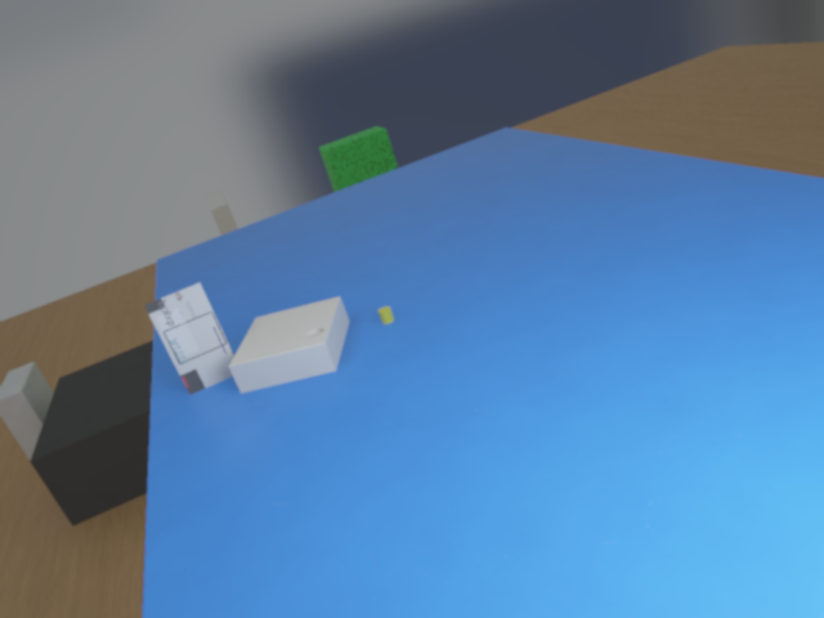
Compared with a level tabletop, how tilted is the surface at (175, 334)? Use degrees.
90 deg
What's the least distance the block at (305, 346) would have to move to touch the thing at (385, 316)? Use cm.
4 cm
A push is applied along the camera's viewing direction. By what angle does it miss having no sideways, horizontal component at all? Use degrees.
66 deg
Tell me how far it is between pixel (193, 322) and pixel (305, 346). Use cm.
13 cm
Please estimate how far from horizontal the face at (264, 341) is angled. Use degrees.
0 deg
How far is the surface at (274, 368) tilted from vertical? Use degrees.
0 deg
